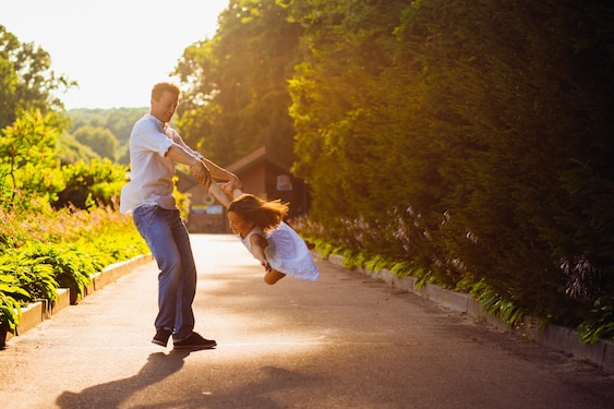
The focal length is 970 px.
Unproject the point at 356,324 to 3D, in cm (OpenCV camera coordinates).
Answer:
(53, 129, 1042)

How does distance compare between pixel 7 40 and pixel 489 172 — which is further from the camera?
pixel 7 40

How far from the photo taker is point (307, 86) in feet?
95.2

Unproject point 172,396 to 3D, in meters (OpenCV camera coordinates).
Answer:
(-0.88, 1.26, 6.38)

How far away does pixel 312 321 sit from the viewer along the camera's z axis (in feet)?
35.2

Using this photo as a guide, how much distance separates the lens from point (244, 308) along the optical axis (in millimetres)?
12290

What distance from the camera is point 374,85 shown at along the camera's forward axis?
731 inches

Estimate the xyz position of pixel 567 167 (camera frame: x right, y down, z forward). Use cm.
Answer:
(218, -31, 813)

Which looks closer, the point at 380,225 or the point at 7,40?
the point at 380,225

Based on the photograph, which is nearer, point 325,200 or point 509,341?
point 509,341

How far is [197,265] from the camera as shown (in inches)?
894

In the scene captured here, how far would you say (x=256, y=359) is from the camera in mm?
7881

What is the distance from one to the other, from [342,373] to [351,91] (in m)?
14.7

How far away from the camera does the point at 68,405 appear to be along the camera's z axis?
607 cm

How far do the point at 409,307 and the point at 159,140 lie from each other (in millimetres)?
5280

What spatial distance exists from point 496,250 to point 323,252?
53.8 ft

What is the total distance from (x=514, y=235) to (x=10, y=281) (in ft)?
16.1

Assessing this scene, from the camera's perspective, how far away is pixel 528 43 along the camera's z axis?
9073 millimetres

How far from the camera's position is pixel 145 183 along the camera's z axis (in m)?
8.42

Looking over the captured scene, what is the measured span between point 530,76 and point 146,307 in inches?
246

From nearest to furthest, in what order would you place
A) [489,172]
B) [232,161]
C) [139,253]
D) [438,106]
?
[489,172], [438,106], [139,253], [232,161]

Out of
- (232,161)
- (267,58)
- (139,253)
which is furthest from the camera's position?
(232,161)

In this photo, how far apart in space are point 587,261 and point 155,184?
3673mm
